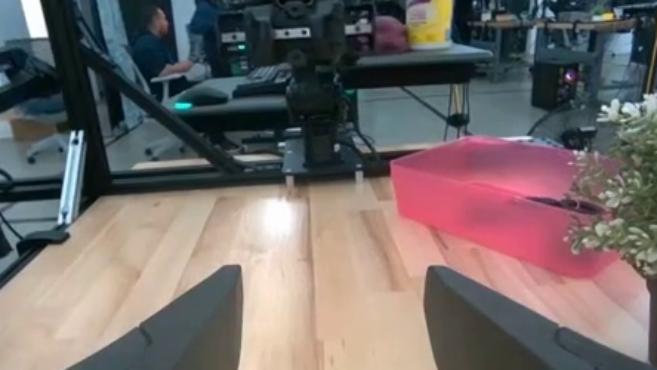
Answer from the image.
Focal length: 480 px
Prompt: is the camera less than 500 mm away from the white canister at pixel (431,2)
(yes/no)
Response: no

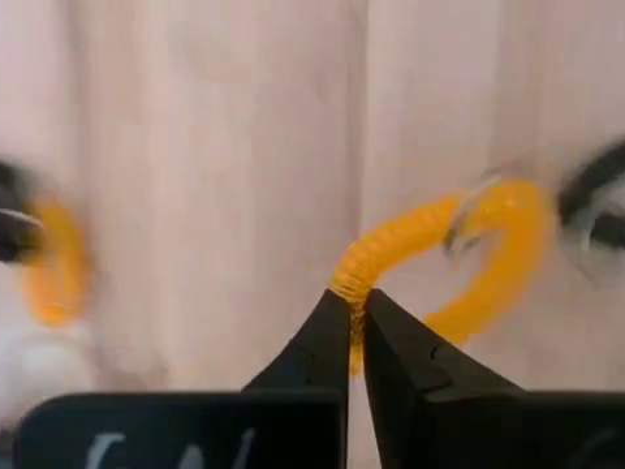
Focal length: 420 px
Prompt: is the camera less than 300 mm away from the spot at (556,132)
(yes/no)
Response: yes

